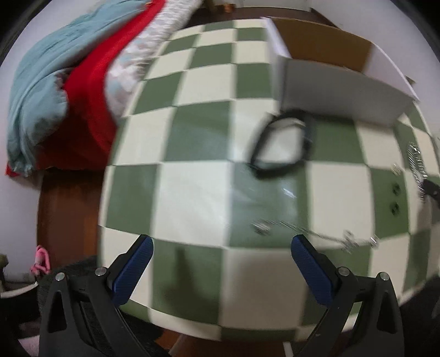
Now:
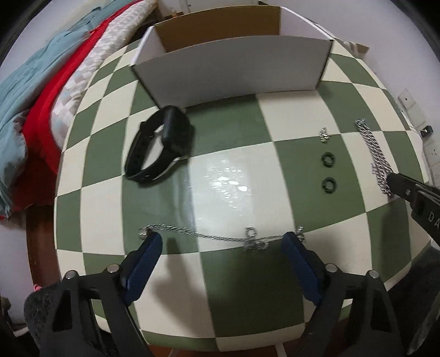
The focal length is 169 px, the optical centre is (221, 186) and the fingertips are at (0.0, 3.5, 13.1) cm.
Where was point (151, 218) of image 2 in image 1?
[266, 213]
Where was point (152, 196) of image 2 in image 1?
[269, 190]
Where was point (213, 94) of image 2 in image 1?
[327, 110]
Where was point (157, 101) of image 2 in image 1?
[285, 98]
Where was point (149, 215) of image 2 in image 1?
[264, 208]
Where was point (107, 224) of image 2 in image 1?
[205, 210]
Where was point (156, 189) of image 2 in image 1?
[273, 184]
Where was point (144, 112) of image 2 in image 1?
[259, 101]
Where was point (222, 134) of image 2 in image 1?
[333, 148]
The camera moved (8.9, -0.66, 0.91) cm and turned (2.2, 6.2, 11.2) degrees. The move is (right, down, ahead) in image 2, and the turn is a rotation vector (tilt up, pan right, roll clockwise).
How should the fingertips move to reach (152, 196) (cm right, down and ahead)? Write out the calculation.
In image 1: (269, 190)
Lens distortion: small
With the camera's turn undone = (269, 190) rotated by (-2.2, -6.2, -11.2) degrees = (250, 189)
Disparity in x = 250 − 152 = 98 px
Pixels from centre = 250 − 221 = 29 px
Depth = (focal length × move right − pixels from centre × move ahead) ÷ disparity = (169 × 8.9 − 29 × 0.91) ÷ 98 = (1504.1 − 26.39) ÷ 98 = 1477.71 ÷ 98 = 15.1 cm
Right of the camera ≈ -6.5 cm
Down from the camera ≈ 1.0 cm
From the fingertips = (right, down, depth) − fingertips = (-6.5, 1.0, 15.1) − (0.0, 3.5, 13.1) = (-6.5, -2.5, 2.0) cm
Between the fingers? no
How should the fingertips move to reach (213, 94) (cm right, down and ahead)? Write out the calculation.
In image 1: (327, 110)
Lens distortion: too large to triangulate
Depth by eye ≈ 14.9 cm
Right of the camera ≈ -0.8 cm
Down from the camera ≈ -9.1 cm
From the fingertips = (right, down, depth) − fingertips = (-0.8, -9.1, 14.9) − (0.0, 3.5, 13.1) = (-0.8, -12.6, 1.8) cm
Between the fingers? no
